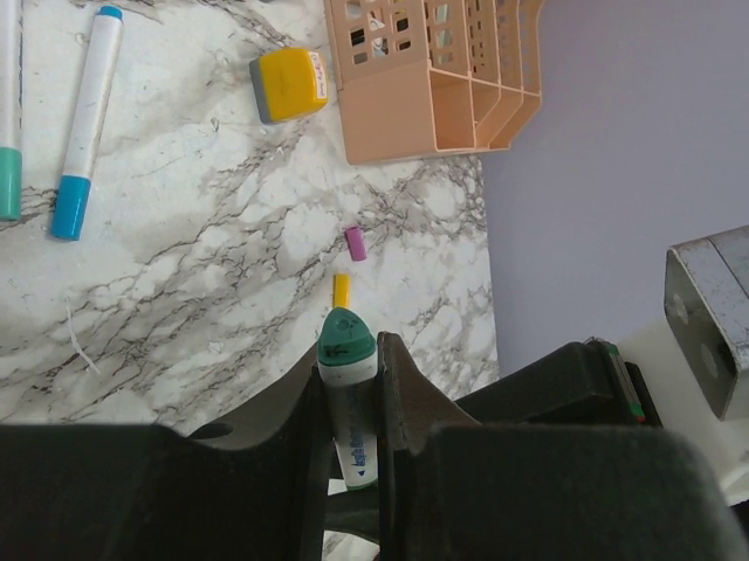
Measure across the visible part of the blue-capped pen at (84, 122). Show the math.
Physical size ≈ 1.3 cm
Edge pixels: (73, 120), (101, 125)
Size in the image = √((101 - 73)² + (125 - 120)²) = 28 px
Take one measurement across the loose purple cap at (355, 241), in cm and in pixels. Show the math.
Physical size ≈ 3.2 cm
Edge pixels: (352, 226), (360, 260)
Size in the image = √((360 - 352)² + (260 - 226)²) = 35 px
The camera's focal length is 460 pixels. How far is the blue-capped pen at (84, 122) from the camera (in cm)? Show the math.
Distance = focal length × physical size / size in the image = 460 × 1.3 / 28 = 21.4 cm
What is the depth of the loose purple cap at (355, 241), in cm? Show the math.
Distance = focal length × physical size / size in the image = 460 × 3.2 / 35 = 42.1 cm
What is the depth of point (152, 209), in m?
0.262
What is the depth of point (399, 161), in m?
0.484
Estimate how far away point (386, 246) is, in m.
0.465
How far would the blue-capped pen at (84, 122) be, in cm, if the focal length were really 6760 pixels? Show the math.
Distance = focal length × physical size / size in the image = 6760 × 1.3 / 28 = 313.9 cm
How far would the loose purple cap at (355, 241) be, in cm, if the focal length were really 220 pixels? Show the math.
Distance = focal length × physical size / size in the image = 220 × 3.2 / 35 = 20.1 cm
